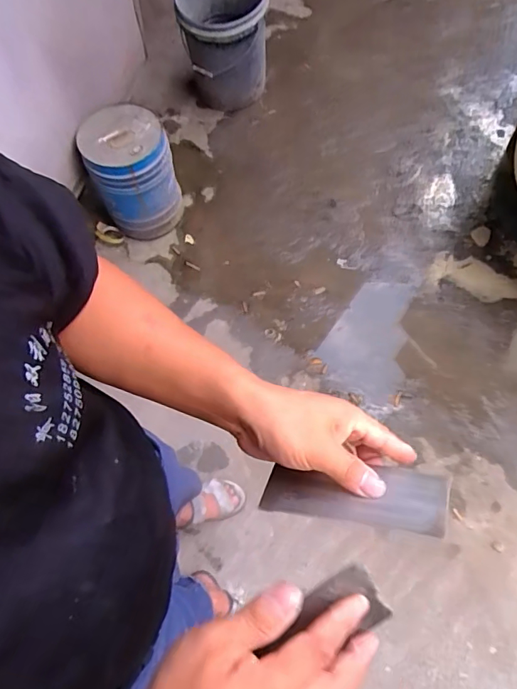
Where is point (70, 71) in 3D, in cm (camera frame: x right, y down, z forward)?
(-58.5, -84.9, 149.9)

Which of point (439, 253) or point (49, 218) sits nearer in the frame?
point (49, 218)

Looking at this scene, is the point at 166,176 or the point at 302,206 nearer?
the point at 166,176

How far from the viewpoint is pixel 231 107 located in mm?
2020

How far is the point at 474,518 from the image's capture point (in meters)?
1.496

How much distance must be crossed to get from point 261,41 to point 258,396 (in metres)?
1.885

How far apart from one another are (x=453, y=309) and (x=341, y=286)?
400mm

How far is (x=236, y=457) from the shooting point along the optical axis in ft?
4.873

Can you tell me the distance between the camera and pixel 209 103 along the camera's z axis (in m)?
2.034

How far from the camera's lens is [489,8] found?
2191mm

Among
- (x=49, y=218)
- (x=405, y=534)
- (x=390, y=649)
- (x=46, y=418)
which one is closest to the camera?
(x=46, y=418)

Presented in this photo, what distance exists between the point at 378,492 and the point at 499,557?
135.7cm

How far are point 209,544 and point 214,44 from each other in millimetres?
1615

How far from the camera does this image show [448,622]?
1.297m

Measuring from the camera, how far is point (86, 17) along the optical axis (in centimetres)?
144.7

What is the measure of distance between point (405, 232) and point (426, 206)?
13.8 centimetres

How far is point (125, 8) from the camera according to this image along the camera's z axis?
4.989 ft

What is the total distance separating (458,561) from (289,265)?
110.3cm

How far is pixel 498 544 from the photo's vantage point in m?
1.461

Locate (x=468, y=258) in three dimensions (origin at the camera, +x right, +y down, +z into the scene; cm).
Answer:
(76.3, -31.3, 174.8)

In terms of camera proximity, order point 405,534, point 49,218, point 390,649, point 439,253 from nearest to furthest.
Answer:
1. point 49,218
2. point 390,649
3. point 405,534
4. point 439,253

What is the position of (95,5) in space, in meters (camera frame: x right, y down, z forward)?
(-0.491, -1.016, 1.444)

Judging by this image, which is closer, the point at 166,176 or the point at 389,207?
the point at 166,176
